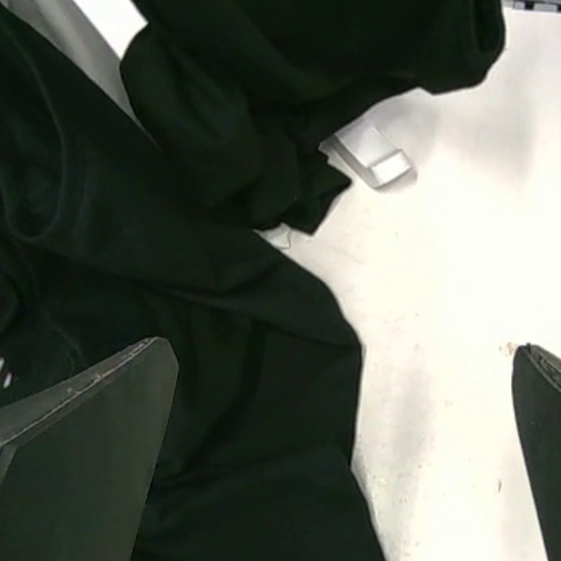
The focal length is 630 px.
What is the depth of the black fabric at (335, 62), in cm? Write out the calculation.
Physical size ≈ 20.4 cm
Edge pixels: (123, 62), (493, 62)
Apparent size = 493 − 123 = 370 px
Depth = focal length × physical size ÷ apparent size = 630 × 20.4 ÷ 370 = 34.7 cm
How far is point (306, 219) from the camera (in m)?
0.457
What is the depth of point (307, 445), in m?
0.377
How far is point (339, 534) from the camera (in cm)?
34.6
